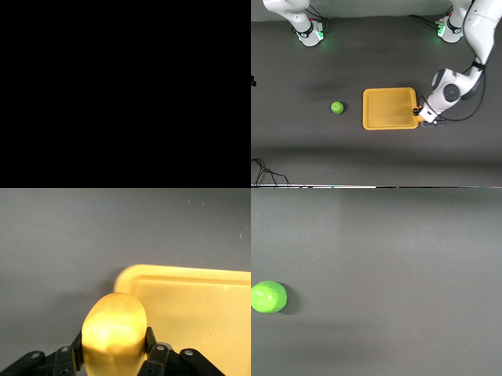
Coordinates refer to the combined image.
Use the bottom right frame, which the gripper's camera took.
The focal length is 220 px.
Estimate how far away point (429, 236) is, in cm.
52.3
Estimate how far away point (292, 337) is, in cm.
57.4
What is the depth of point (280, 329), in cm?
56.9
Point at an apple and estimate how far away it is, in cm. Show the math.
Position in the image: (268, 297)
Endpoints: (267, 281), (267, 313)
Apparent size = 313 − 281 = 32 px
True size ≈ 7.6 cm
Distance = focal length × true size / apparent size = 220 × 7.6 / 32 = 52.2 cm
